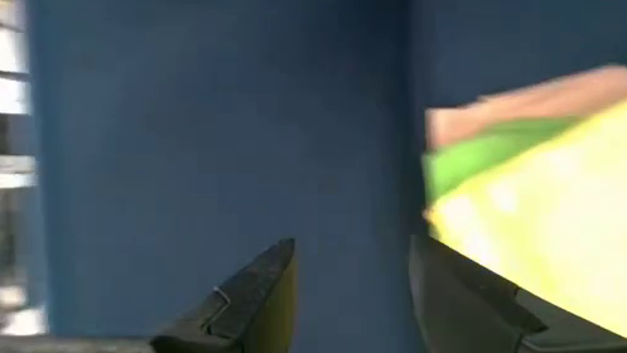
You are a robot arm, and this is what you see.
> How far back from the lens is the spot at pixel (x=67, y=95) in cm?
19.5 cm.
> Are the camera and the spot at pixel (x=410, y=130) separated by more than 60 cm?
No.
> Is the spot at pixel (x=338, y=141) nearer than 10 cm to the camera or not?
No.
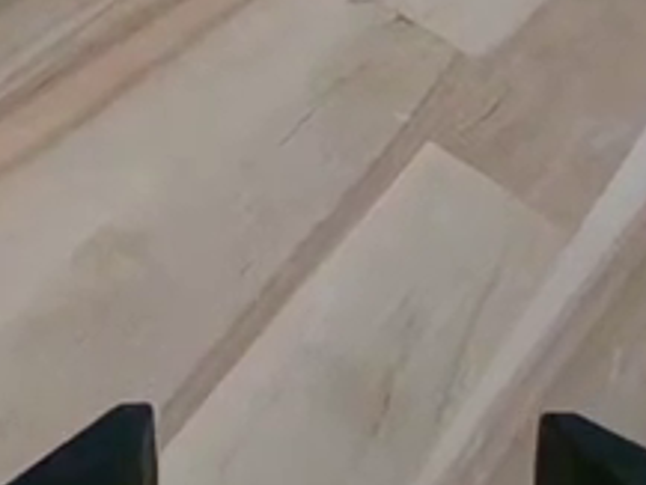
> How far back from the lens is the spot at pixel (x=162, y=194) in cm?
22.6 cm.
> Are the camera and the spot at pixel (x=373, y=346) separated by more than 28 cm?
No.
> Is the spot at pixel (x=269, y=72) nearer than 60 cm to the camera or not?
Yes.
